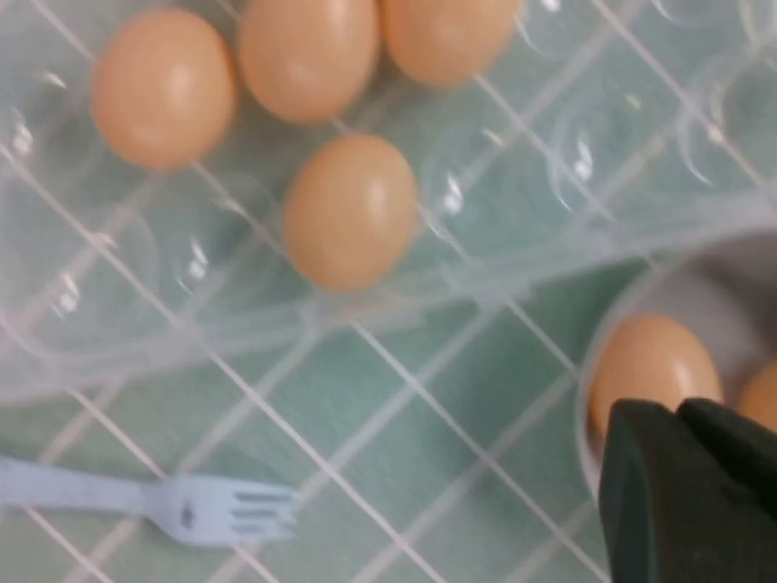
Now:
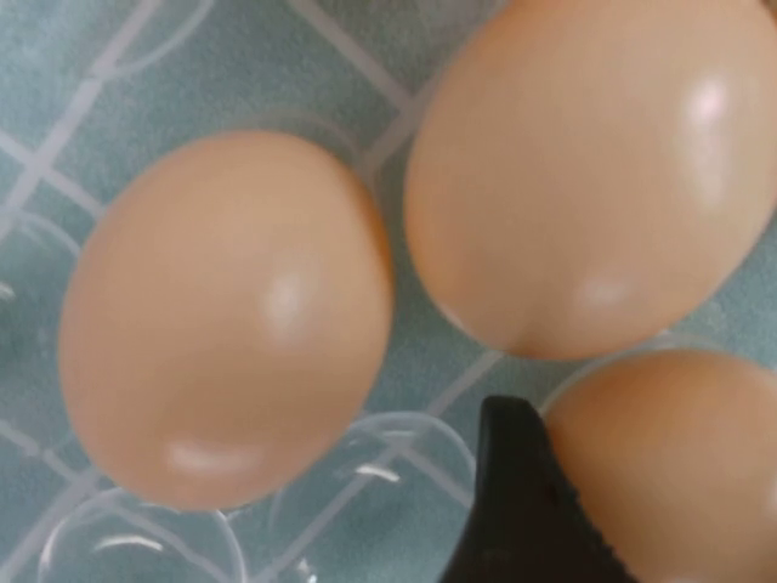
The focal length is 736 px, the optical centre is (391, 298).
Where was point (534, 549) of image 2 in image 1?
on the gripper
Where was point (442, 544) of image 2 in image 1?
on the gripper
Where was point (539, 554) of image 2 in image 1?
on the gripper
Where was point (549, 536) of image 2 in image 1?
on the gripper
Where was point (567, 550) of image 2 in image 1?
on the gripper
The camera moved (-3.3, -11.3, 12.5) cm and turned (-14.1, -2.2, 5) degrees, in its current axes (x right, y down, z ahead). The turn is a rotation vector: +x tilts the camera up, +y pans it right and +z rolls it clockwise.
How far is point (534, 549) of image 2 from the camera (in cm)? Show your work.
In image 1: it moves with the camera, so can't triangulate
Depth ≈ 7.3 cm
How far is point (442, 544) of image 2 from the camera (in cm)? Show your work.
In image 1: it moves with the camera, so can't triangulate
Depth ≈ 7.3 cm
